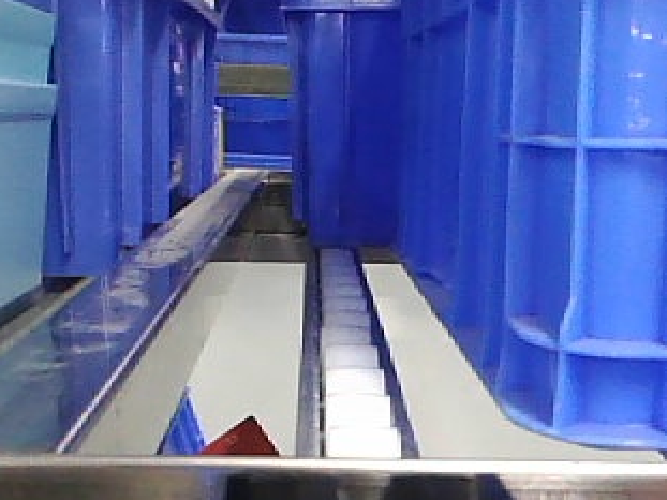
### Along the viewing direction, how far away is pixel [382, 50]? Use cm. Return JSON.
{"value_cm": 71.7}

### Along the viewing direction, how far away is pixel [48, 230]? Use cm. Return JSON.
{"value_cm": 53.4}

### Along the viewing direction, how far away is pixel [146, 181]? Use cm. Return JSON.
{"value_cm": 60.5}

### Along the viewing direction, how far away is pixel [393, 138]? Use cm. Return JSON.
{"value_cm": 72.8}

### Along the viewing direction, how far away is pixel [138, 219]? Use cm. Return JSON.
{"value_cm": 59.4}

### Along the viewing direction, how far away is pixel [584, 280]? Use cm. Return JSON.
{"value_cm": 28.7}

